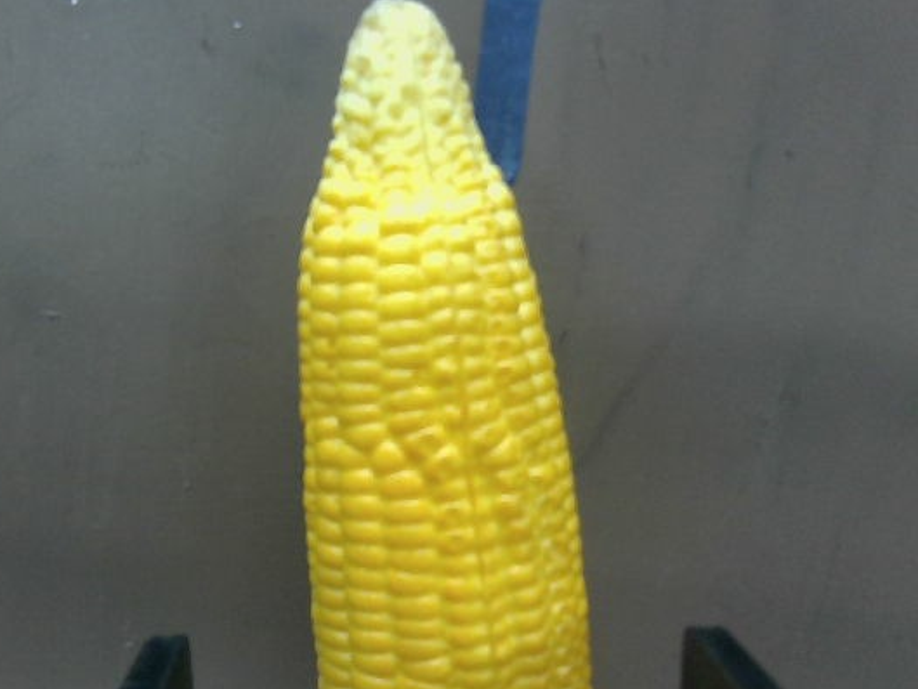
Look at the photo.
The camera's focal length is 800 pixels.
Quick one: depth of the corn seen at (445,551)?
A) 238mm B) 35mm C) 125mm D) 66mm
C

